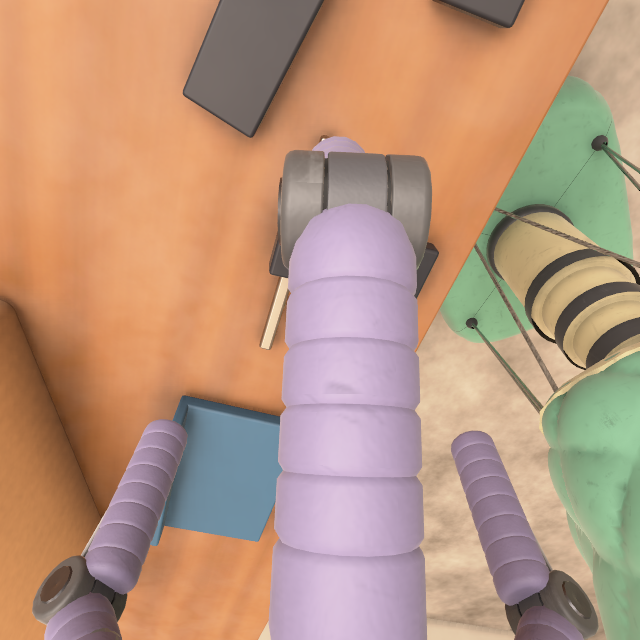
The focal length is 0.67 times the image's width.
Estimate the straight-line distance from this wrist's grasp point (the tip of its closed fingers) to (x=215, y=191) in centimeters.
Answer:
13.7

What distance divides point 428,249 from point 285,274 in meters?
0.076

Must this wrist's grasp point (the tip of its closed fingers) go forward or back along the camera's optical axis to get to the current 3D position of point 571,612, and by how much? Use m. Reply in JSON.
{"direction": "back", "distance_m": 0.031}

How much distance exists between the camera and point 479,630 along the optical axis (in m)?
2.378

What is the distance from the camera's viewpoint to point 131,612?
1.597 ft

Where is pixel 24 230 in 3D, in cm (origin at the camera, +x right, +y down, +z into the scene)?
(-16.1, -4.9, 23.9)

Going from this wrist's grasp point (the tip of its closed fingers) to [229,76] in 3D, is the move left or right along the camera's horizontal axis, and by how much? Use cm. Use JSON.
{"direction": "left", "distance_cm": 4.0}

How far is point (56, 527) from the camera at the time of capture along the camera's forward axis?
31.4cm

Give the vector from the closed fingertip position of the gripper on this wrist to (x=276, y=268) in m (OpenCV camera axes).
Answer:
(-0.024, -0.041, 0.097)

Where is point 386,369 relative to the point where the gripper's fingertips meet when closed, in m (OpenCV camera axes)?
(0.005, -0.010, -0.091)

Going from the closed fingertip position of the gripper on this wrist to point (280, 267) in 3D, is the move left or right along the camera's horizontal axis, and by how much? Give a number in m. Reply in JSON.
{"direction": "left", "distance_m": 0.022}

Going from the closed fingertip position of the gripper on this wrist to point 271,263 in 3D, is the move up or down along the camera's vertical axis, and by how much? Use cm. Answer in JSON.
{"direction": "up", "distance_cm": 4.3}

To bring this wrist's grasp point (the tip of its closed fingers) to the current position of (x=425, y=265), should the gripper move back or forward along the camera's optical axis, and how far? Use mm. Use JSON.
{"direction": "forward", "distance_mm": 105}

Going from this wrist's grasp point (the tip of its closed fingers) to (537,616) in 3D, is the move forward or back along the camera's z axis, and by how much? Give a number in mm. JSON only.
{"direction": "back", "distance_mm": 31}

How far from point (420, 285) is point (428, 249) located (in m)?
0.021

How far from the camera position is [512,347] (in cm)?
134.4

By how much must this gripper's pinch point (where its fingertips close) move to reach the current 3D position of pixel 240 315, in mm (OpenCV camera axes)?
(-50, -17, 138)

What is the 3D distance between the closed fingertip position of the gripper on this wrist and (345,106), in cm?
13.6

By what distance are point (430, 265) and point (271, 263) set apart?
0.085 metres

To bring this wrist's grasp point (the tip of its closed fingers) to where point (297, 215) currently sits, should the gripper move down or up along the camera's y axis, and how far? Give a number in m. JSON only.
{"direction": "up", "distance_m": 0.025}
